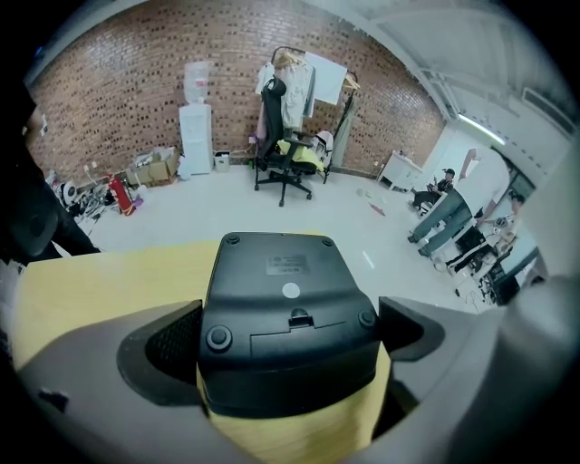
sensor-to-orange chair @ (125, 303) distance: not in the image
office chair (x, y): (285, 153)
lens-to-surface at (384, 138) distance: 2.04 m
